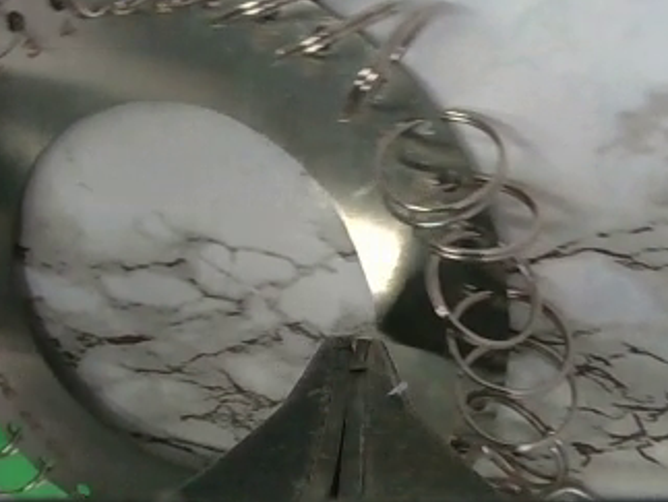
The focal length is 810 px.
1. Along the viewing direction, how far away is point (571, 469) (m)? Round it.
0.16 m.
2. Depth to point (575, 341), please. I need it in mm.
152 mm.
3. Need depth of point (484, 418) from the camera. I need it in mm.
165 mm.
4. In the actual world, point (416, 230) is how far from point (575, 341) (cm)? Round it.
4 cm.
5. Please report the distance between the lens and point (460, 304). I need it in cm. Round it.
16 cm.
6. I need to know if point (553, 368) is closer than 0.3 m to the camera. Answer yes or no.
Yes.
